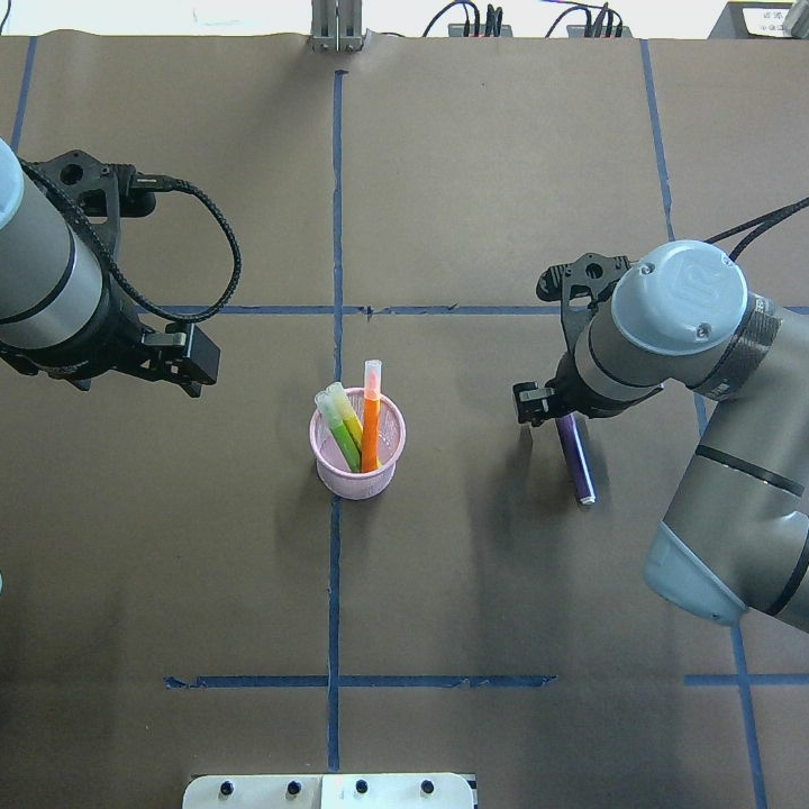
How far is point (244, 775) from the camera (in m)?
0.716
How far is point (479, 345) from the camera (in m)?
0.885
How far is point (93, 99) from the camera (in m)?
0.996
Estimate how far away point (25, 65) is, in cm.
101.8
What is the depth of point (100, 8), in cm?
119.2
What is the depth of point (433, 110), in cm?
99.5
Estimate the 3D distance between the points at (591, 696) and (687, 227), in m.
0.551
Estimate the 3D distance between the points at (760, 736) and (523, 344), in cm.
45.1
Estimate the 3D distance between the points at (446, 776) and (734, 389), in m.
0.430
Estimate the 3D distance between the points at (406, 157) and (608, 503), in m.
0.483
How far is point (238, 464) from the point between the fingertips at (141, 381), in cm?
22.0
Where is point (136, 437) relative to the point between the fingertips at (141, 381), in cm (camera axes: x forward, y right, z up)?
20.9, -6.2, -5.4
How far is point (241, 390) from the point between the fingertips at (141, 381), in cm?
23.0
